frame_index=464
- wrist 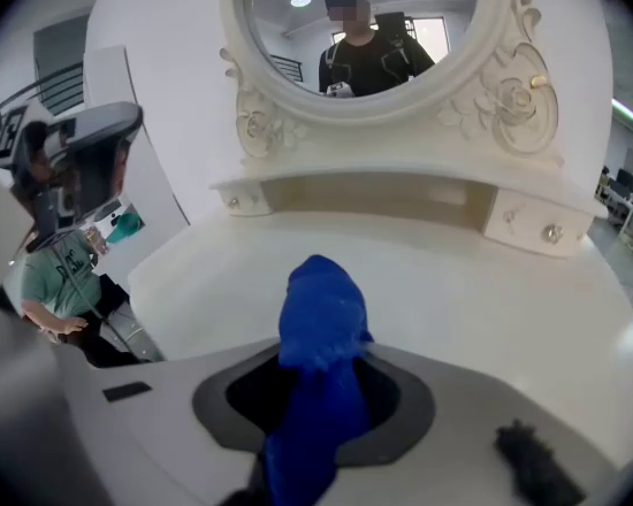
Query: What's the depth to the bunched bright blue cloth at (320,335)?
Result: 7.9 centimeters.
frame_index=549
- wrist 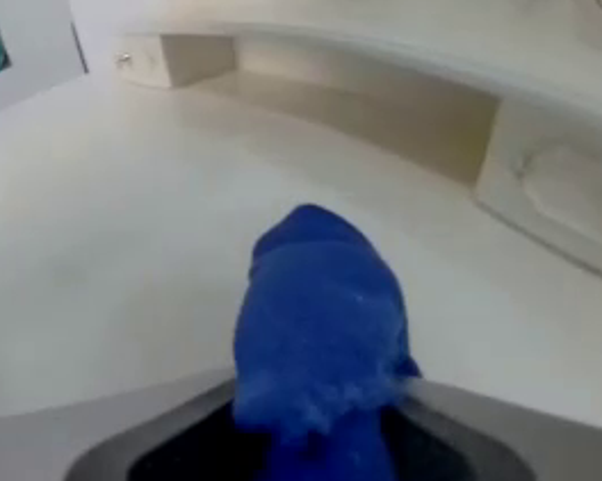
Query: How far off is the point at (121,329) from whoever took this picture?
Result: 16.2 centimeters.
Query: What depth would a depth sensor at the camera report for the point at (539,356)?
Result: 13.5 centimeters.
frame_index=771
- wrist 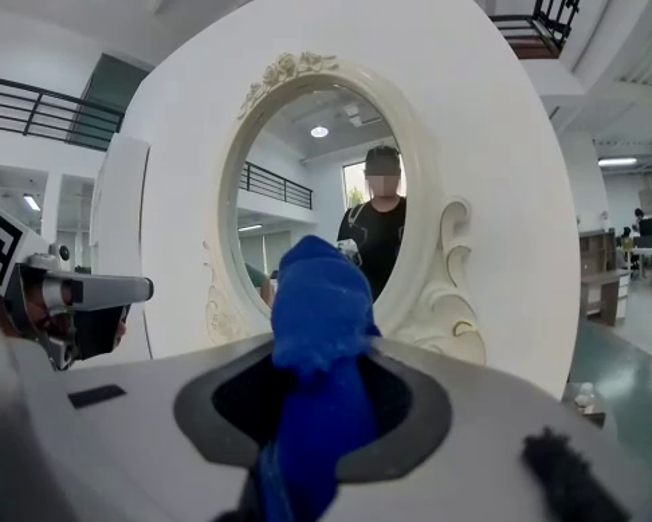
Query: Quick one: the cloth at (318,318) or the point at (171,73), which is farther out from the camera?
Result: The point at (171,73).
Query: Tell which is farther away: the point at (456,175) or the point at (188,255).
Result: The point at (188,255).
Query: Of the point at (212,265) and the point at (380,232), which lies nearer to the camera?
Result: The point at (380,232).
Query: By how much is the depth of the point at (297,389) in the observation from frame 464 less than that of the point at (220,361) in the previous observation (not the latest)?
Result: 7.7 centimeters.
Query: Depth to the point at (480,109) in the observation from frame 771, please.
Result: 22.5 centimeters.
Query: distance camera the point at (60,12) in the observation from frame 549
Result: 89.6 centimeters.
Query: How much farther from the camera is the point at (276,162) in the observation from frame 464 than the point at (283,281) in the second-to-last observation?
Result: 30.2 centimeters.
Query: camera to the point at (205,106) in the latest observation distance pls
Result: 59.4 centimeters.
